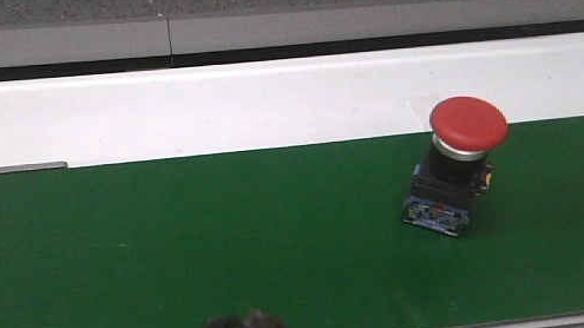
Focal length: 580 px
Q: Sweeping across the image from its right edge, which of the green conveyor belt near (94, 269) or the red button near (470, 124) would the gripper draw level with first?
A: the red button
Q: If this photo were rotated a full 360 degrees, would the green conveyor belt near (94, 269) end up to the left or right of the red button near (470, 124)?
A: left
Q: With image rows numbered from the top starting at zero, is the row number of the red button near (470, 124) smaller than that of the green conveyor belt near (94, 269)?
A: yes
